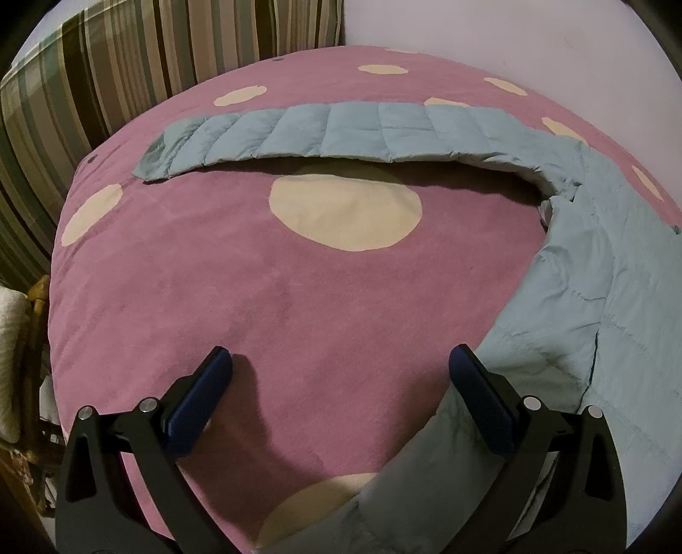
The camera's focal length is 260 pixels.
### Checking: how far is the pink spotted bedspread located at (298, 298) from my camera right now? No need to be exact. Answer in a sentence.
Measured from the camera, the pink spotted bedspread located at (298, 298) is 13 cm away.

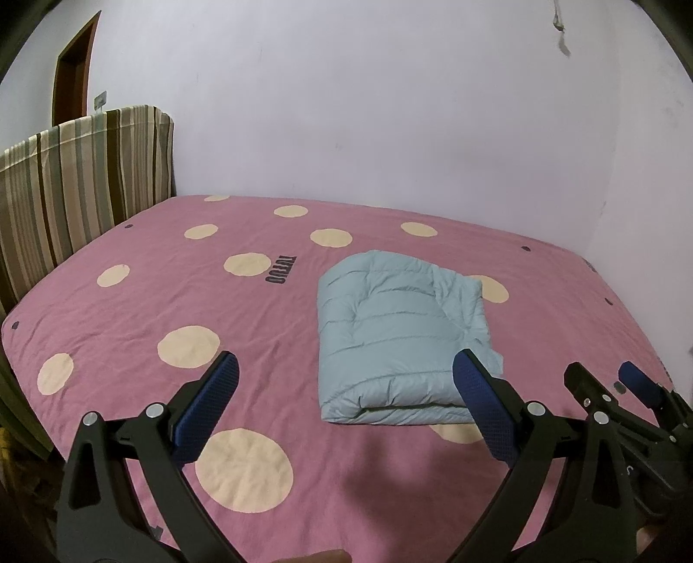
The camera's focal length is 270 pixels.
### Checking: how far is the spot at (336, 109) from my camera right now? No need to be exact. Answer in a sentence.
Measured from the camera, the spot at (336, 109) is 76 cm away.

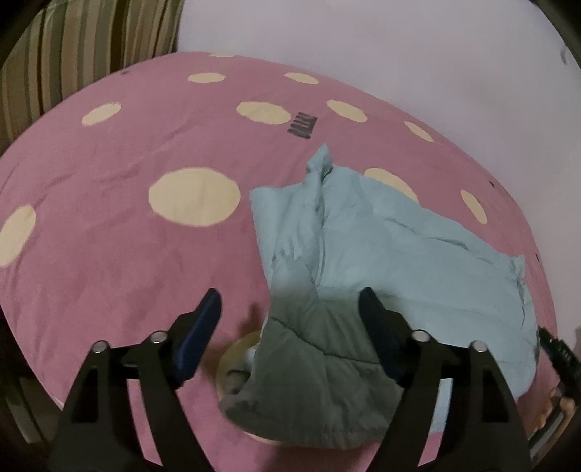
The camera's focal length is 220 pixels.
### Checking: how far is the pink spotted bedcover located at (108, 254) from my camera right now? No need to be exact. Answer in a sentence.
Measured from the camera, the pink spotted bedcover located at (108, 254) is 16 cm away.

